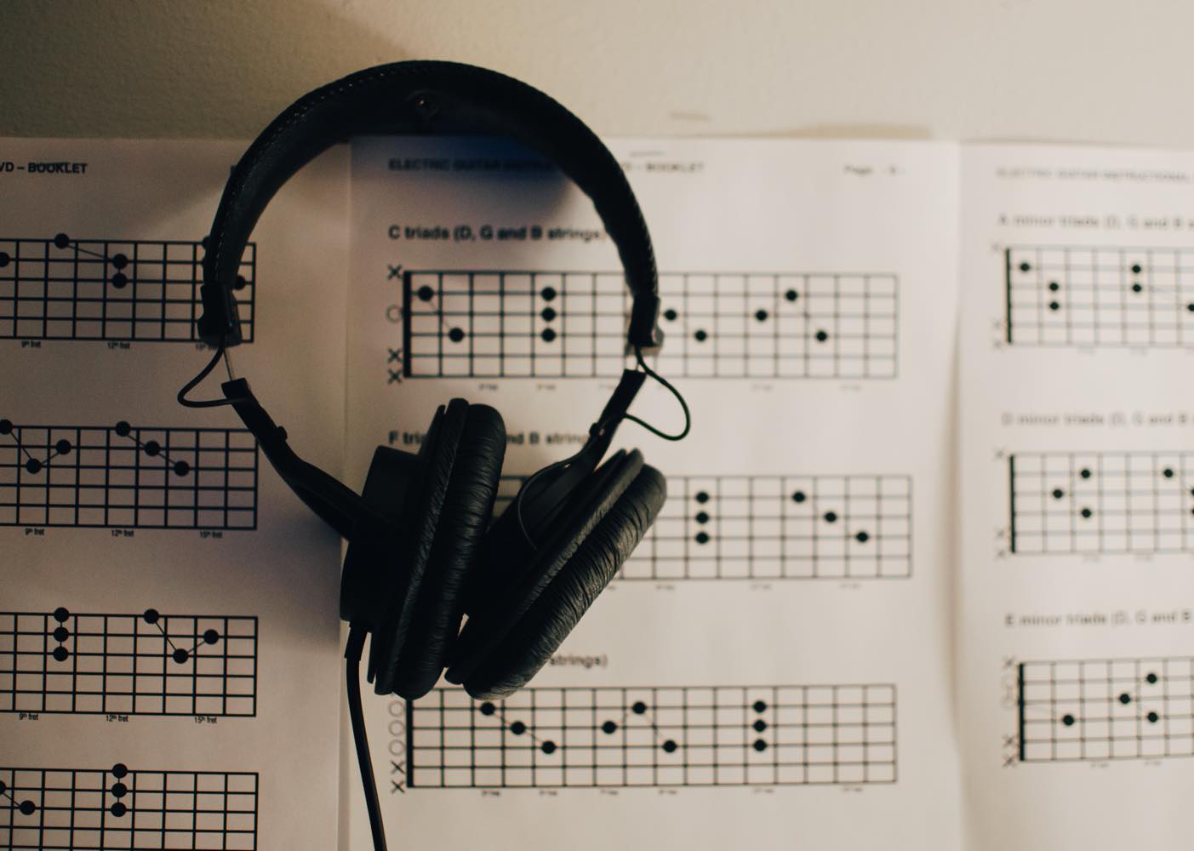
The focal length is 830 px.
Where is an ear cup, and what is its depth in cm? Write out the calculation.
Pixel: (452, 553)
Opposite edges: (408, 699), (492, 409)
Apparent span = √((492 - 408)² + (699 - 409)²) = 302 px
Real span ≈ 9.9 cm
Distance = focal length × real span / apparent span = 830 × 9.9 / 302 = 27.2 cm
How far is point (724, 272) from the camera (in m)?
0.35
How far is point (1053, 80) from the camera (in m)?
0.36
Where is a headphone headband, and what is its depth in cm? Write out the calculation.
Pixel: (420, 116)
Opposite edges: (234, 169), (614, 162)
Apparent span = √((614 - 234)² + (169 - 162)²) = 380 px
Real span ≈ 13.8 cm
Distance = focal length × real span / apparent span = 830 × 13.8 / 380 = 30.1 cm
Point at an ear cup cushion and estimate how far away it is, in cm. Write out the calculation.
Pixel: (417, 542)
Opposite edges: (376, 690), (455, 399)
Apparent span = √((455 - 376)² + (690 - 399)²) = 302 px
Real span ≈ 9.9 cm
Distance = focal length × real span / apparent span = 830 × 9.9 / 302 = 27.2 cm
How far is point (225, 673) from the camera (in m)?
0.35
